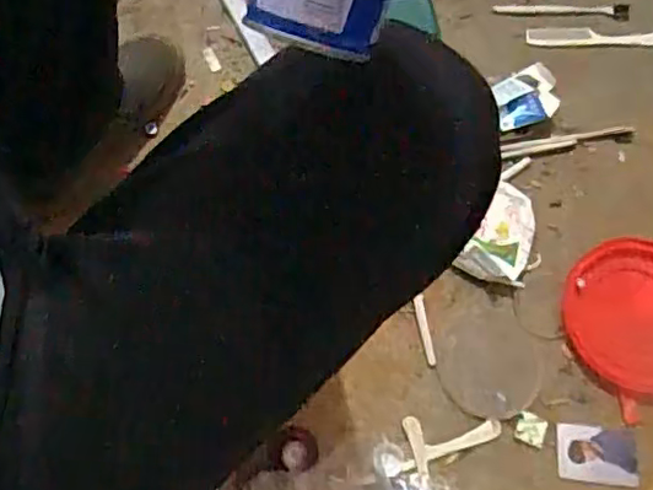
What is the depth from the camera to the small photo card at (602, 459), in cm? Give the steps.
Edge pixels: (556, 456), (638, 456)
Real size parallel to the image plane: about 8.3 cm
Size in the image = 638 - 556 = 82 px
Focal length: about 690 px
Distance = focal length * real size / size in the image = 690 * 8.3 / 82 = 69.8 cm
